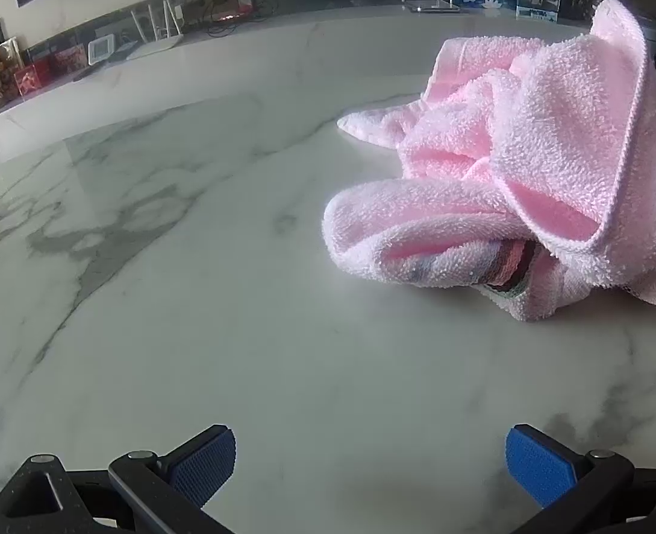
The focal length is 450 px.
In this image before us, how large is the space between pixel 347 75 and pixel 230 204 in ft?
4.043

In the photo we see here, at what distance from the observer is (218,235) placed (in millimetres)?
283

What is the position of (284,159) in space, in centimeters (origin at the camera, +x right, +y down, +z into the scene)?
(-3.5, -8.5, 34.7)

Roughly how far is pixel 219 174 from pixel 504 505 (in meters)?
0.302

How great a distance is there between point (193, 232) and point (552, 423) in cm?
24.0

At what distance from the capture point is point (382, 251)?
0.639ft

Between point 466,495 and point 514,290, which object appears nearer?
point 466,495

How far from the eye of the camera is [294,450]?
16.7cm

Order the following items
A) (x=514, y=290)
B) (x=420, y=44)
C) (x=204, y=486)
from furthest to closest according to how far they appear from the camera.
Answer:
(x=420, y=44) > (x=514, y=290) > (x=204, y=486)

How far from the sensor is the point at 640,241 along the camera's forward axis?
11.9 centimetres

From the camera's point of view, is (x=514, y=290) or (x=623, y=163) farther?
(x=514, y=290)

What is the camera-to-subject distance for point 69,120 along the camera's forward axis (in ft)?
4.691

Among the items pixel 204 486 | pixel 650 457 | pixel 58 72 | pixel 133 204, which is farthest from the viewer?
pixel 58 72

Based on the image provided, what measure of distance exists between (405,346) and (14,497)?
6.53 inches

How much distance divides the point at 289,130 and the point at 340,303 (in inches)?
8.68

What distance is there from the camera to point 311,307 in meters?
0.225

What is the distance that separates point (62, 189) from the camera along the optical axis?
0.389m

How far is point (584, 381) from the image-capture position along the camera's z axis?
0.170m

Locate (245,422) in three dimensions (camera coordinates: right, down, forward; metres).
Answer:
(-0.036, 0.064, 0.180)

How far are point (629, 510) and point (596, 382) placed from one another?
0.360 feet

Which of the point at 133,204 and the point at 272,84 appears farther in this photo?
the point at 272,84

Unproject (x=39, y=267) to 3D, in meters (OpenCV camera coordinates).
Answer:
(-0.222, -0.007, 0.294)

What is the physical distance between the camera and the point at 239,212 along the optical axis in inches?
11.80
